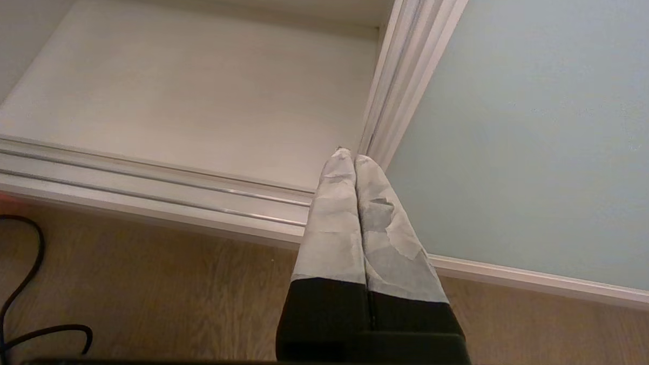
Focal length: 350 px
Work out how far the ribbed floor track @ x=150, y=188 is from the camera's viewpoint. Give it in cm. around 68 centimetres
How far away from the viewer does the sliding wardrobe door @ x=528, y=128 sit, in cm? around 31 centimetres
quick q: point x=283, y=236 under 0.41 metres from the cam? no
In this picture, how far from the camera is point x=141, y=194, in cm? around 68 centimetres
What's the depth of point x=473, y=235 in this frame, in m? around 0.55 metres
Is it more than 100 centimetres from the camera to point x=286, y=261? no
